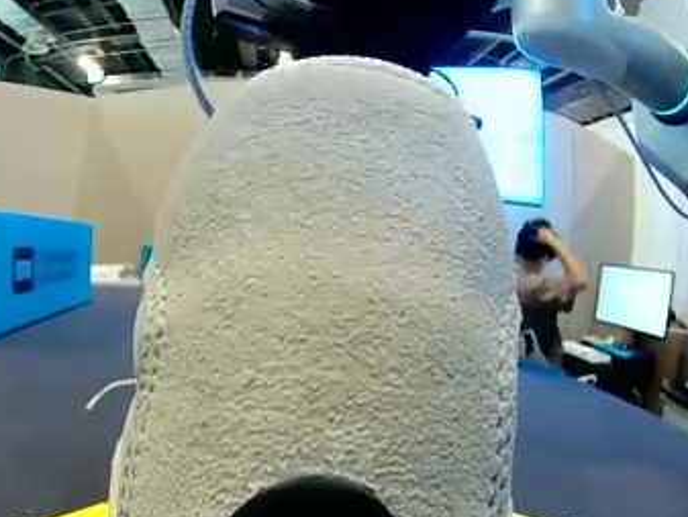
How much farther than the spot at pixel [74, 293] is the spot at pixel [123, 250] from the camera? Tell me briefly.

5.9ft, approximately.

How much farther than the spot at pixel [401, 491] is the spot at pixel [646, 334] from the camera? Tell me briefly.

6.5ft, approximately.

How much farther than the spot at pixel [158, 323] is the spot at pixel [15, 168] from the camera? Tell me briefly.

6.3ft, approximately.

